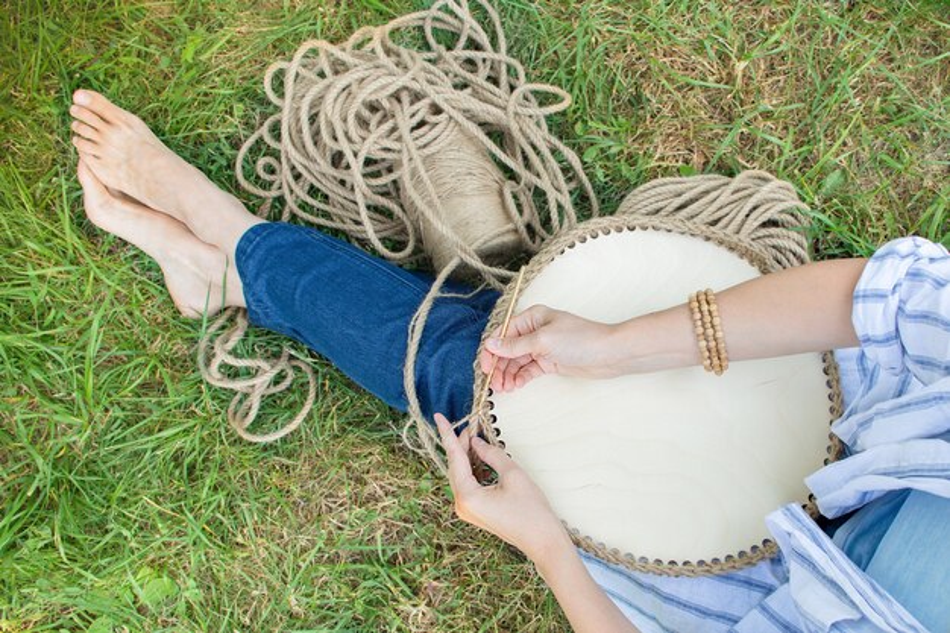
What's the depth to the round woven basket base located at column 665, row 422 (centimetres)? In this image, the depth of the round woven basket base located at column 665, row 422 is roughly 114.7 cm.
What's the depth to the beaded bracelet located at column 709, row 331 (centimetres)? In this image, the depth of the beaded bracelet located at column 709, row 331 is roughly 106.4 cm.
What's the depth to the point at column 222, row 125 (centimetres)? In this image, the depth of the point at column 222, row 125 is roughly 137.7 cm.
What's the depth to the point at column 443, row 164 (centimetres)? In this image, the depth of the point at column 443, row 164 is roughly 129.9 cm.
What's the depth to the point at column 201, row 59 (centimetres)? In this image, the depth of the point at column 201, row 59 is roughly 137.3 cm.
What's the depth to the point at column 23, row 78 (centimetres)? In this image, the depth of the point at column 23, row 78 is roughly 135.9 cm.
